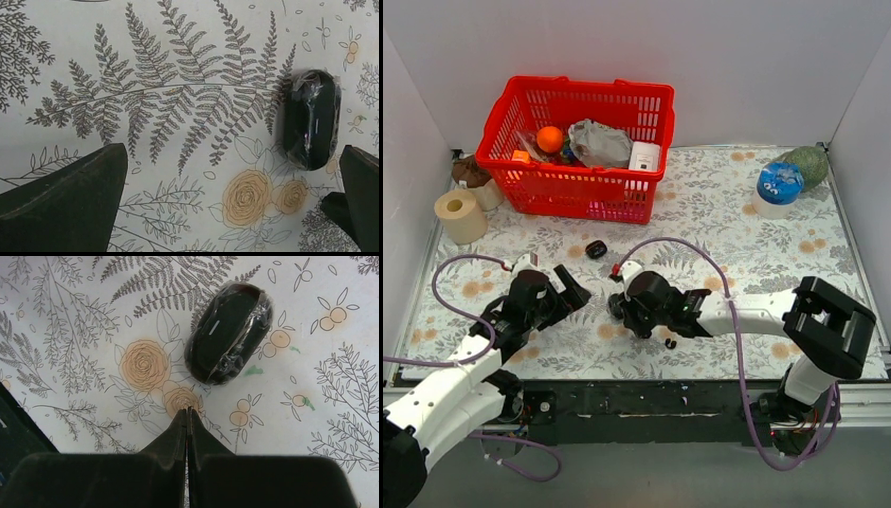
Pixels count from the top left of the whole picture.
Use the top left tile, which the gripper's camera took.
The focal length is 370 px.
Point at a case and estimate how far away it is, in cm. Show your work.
Pixel: (308, 119)
Edge pixels: (302, 166), (313, 69)
Size in the image = √((313 - 302)² + (166 - 69)²) = 98 px
True size ≈ 6.2 cm
Depth = focal length × true size / size in the image = 370 × 6.2 / 98 = 23.4 cm
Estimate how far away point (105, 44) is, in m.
0.175
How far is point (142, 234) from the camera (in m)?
0.205
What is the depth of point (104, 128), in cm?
18.2
